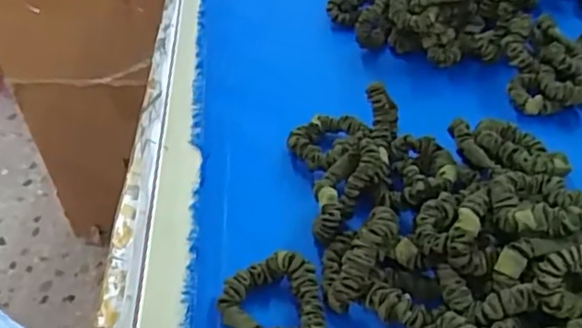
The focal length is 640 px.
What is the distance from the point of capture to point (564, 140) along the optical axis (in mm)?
485

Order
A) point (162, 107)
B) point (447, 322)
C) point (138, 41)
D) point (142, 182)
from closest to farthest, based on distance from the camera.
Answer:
point (447, 322) → point (142, 182) → point (162, 107) → point (138, 41)

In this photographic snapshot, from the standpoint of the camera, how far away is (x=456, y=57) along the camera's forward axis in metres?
0.545

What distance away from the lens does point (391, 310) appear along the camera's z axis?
351 millimetres

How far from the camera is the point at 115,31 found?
3.295 feet

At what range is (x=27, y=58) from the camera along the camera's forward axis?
3.446 feet

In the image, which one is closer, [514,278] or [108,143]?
[514,278]

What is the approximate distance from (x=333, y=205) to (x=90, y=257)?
3.484ft

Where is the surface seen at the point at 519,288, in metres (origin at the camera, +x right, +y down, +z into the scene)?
(0.118, 0.065, 0.328)

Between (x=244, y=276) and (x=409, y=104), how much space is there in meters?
0.255

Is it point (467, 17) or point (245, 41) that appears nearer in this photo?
point (467, 17)

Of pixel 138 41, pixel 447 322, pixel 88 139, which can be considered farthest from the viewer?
pixel 88 139

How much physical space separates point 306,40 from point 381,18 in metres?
0.078

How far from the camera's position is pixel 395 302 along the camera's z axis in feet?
1.152

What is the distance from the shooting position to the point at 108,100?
1.091 meters

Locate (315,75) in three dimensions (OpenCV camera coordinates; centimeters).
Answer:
(2.2, -8.0, 57.4)

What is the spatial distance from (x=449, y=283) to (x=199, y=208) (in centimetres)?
18.2

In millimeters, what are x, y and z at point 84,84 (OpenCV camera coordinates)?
(-344, -133, 1077)

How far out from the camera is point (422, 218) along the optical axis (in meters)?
0.379

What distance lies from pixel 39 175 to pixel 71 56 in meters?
0.545

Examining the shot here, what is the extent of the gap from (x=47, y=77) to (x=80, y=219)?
0.341 metres

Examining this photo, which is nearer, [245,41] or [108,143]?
[245,41]

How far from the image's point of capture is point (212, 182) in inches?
18.23
